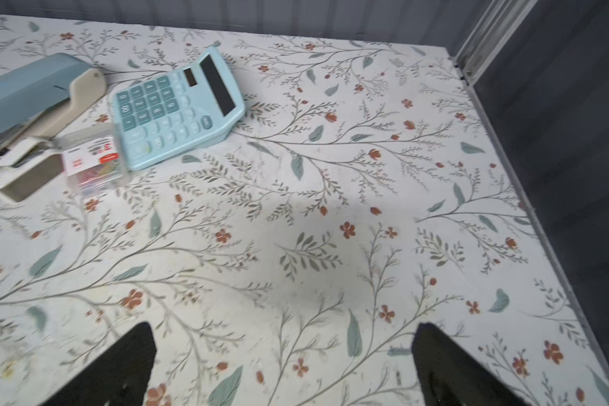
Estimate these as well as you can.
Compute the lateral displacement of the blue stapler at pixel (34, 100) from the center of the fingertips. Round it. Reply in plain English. 27 cm left to line up with the blue stapler at pixel (34, 100).
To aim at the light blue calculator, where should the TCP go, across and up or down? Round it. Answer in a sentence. Correction is 13 cm left and 2 cm up.
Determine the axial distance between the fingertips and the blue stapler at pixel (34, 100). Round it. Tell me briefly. 22 cm ahead.
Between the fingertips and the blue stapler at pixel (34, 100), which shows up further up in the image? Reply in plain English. The blue stapler at pixel (34, 100) is further up in the image.
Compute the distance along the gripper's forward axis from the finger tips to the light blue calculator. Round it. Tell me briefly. The light blue calculator: 25 cm.
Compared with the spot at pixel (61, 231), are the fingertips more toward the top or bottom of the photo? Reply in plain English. The fingertips are nearer the bottom of the photo than the spot at pixel (61, 231).
